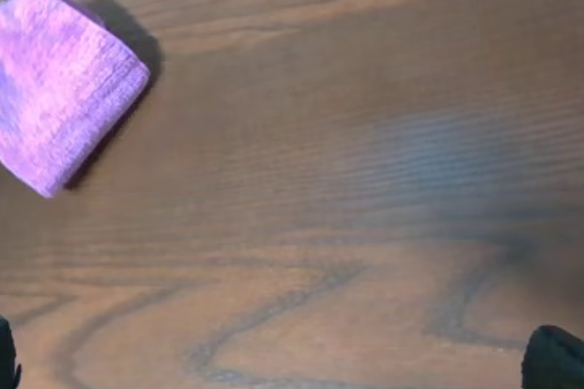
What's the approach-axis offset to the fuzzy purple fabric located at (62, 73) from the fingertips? 12.1 inches.
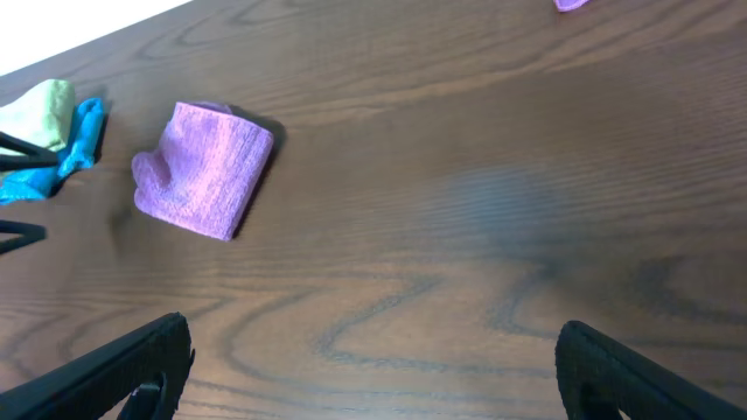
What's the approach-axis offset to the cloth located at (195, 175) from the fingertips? 12.2 inches.
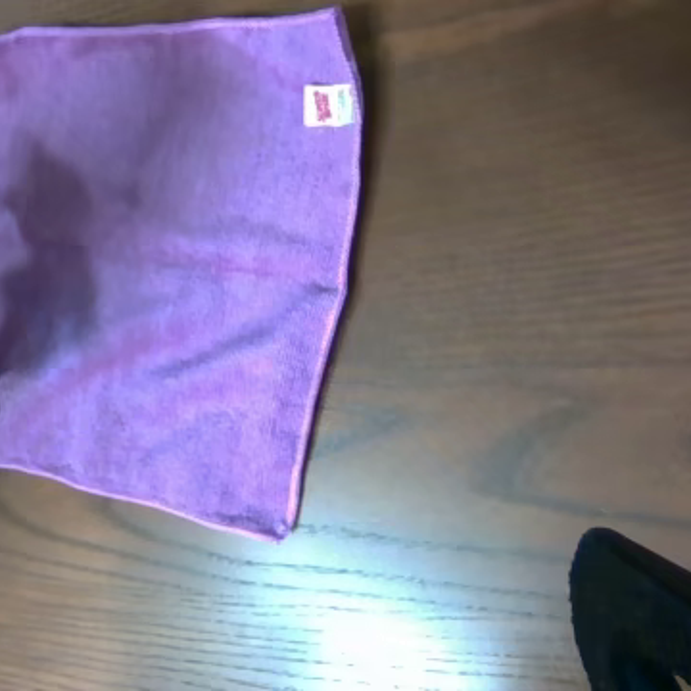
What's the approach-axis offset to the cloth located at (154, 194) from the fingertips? 12.3 inches.
